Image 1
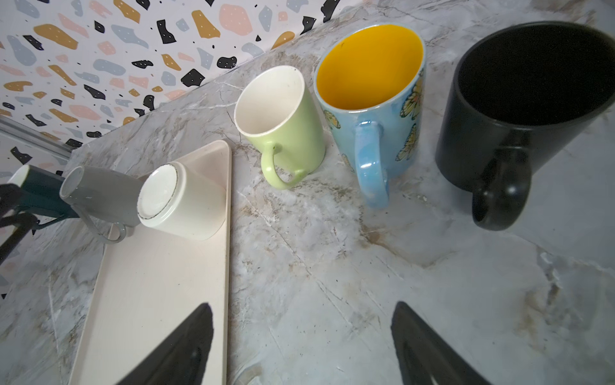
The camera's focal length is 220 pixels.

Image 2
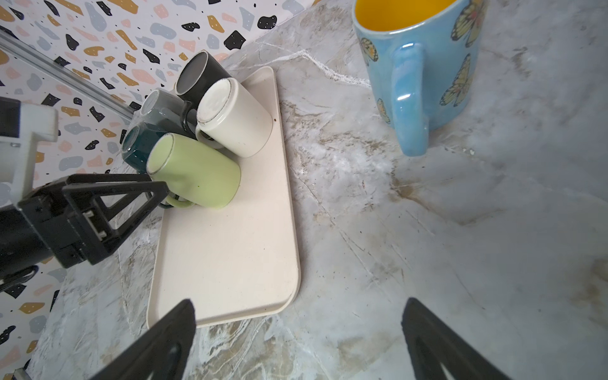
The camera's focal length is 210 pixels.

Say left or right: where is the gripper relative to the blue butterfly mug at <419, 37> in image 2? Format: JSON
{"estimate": "left"}

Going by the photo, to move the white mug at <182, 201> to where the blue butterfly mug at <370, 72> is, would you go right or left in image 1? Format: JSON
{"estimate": "right"}

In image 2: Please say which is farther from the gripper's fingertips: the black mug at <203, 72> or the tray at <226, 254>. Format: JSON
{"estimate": "black mug"}

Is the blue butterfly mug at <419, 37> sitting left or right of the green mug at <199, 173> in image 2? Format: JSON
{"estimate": "right"}

